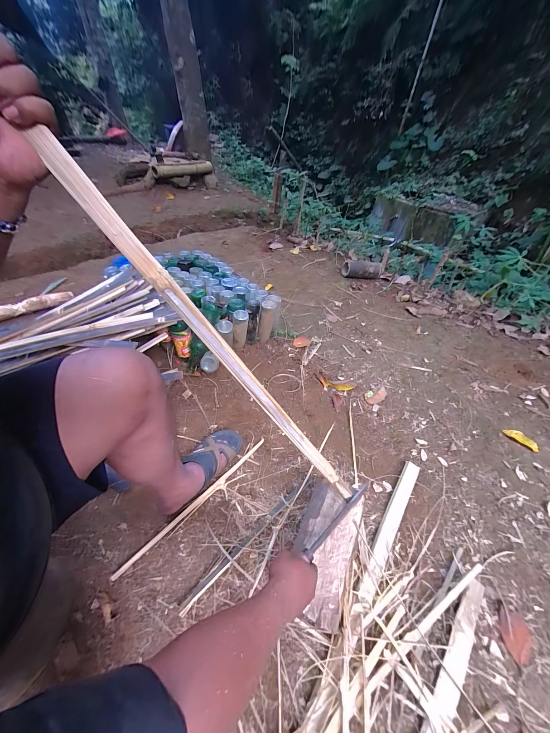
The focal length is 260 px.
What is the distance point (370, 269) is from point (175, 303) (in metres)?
1.663

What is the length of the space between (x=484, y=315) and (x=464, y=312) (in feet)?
0.403

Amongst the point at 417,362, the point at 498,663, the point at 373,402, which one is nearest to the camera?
the point at 498,663

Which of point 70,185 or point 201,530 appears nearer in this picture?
point 70,185

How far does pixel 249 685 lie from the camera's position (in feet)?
0.902

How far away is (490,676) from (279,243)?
2.214 m

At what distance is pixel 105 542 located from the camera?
2.059ft

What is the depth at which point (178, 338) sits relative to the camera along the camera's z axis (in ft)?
2.997

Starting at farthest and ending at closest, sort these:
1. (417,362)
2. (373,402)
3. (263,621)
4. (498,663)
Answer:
(417,362)
(373,402)
(498,663)
(263,621)

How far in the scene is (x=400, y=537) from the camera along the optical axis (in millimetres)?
673

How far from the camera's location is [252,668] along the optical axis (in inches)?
11.15

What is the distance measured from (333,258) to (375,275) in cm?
33.6

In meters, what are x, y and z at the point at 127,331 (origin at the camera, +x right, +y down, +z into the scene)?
(-0.451, -0.108, 0.789)

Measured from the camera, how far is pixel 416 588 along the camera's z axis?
1.961 ft

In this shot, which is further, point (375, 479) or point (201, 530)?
point (375, 479)

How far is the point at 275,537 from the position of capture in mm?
654

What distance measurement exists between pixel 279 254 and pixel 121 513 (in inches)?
69.86

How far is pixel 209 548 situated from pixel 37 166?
2.488ft

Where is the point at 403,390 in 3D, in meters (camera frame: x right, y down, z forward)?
(0.520, 0.096, 1.037)

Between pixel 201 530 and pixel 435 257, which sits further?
pixel 435 257

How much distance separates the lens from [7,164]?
0.769 feet

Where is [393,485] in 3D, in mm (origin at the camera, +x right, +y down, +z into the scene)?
(353, 357, 770)

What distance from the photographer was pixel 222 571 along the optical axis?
1.966 ft
